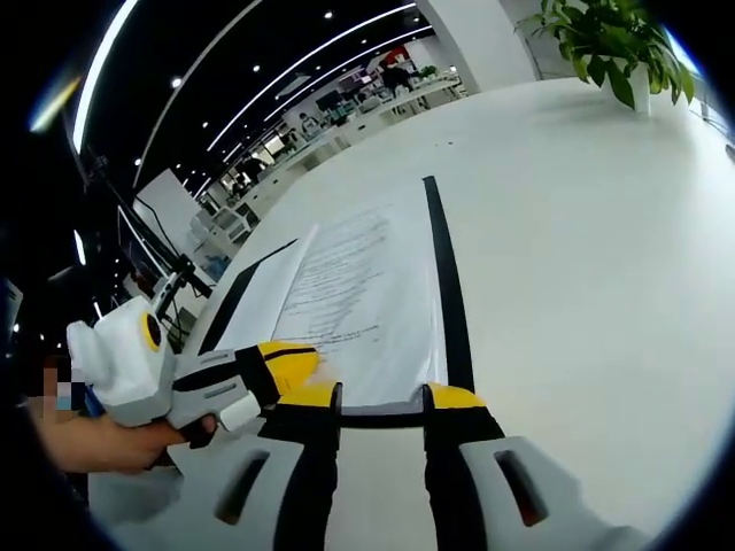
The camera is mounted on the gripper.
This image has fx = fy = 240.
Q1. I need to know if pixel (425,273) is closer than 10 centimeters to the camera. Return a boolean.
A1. False

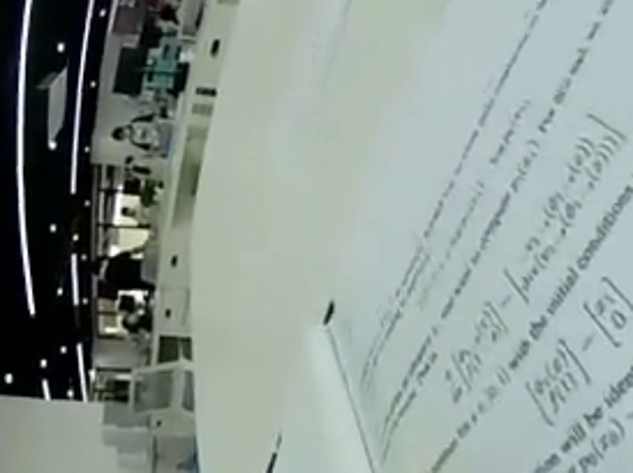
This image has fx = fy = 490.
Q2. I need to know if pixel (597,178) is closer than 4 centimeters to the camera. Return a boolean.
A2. False

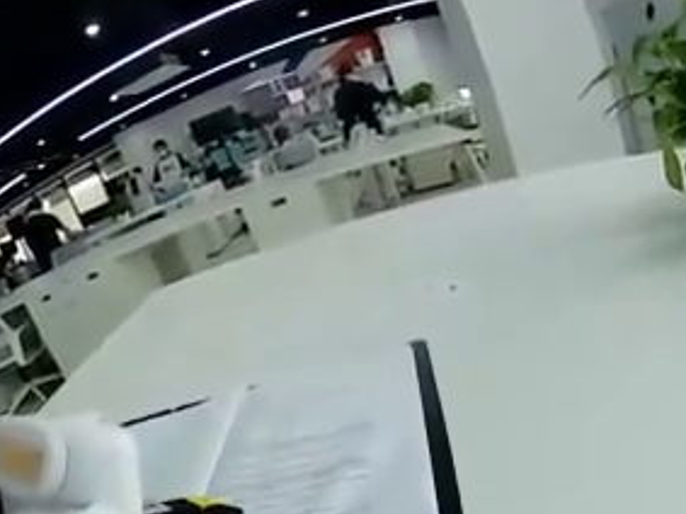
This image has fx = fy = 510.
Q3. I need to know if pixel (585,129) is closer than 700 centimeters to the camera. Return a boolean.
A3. True

